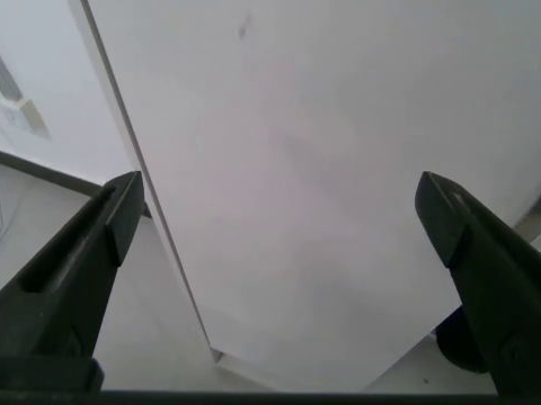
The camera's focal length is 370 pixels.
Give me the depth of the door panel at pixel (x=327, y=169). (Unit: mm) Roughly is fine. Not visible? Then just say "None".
238 mm.
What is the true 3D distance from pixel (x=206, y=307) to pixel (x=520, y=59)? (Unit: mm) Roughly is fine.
481 mm.
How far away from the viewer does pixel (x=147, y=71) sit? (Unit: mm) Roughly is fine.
226 mm.
